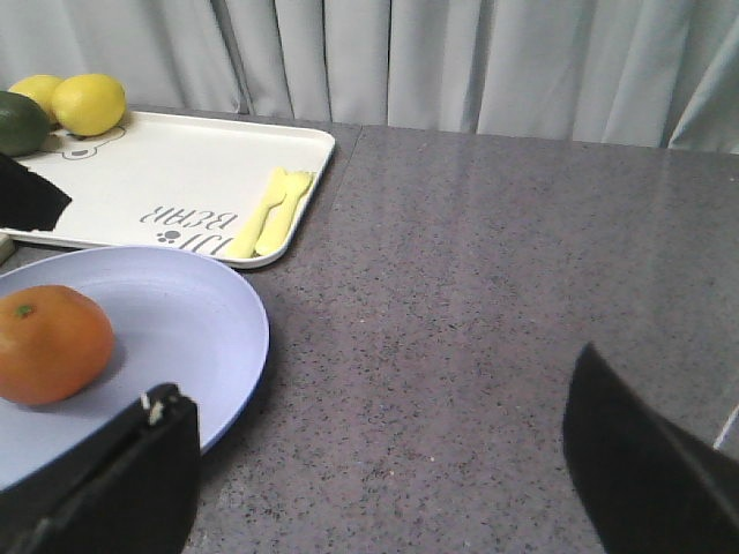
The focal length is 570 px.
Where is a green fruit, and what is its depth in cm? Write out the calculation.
Position in the image: (24, 121)
Endpoints: (25, 96), (25, 154)
Apparent size = 154 - 96 = 58 px
True size ≈ 5.9 cm
Distance = focal length × true size / apparent size = 570 × 5.9 / 58 = 58.0 cm
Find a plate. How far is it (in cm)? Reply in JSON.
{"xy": [188, 317], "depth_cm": 41.7}
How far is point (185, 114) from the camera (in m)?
0.731
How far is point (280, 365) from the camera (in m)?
0.390
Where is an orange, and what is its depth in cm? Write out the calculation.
Position in the image: (58, 339)
Endpoints: (57, 285), (57, 399)
Apparent size = 399 - 285 = 114 px
True size ≈ 7.0 cm
Distance = focal length × true size / apparent size = 570 × 7.0 / 114 = 35.0 cm
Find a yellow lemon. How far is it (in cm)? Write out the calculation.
Position in the image: (88, 103)
Endpoints: (88, 74), (88, 135)
Apparent size = 135 - 74 = 61 px
True size ≈ 6.7 cm
Distance = focal length × true size / apparent size = 570 × 6.7 / 61 = 62.6 cm
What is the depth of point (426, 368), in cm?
39.0
